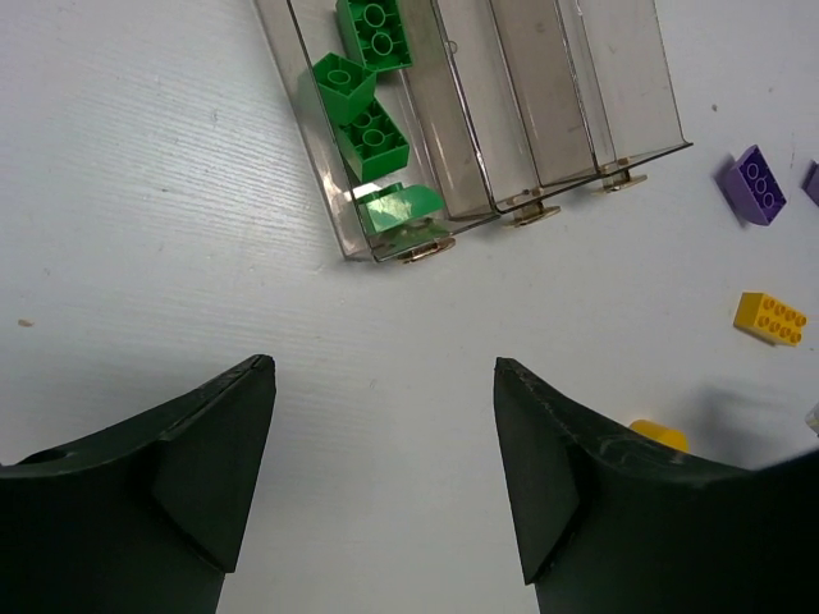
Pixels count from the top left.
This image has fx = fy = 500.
[INFO] the green studded plastic brick @ (371, 26) separation from fingertips: 9.2in.
[INFO] end effector to the yellow-orange rectangular lego @ (763, 316) axial: 7.7in.
[INFO] the green lego @ (374, 147) forward offset from the jaw tips along the tool axis: 7.0in.
[INFO] the yellow-orange rectangular lego @ (763, 316) horizontal side vs hand: Right.
[INFO] L/R of the green lego @ (374, 147) w.r.t. gripper: Left.
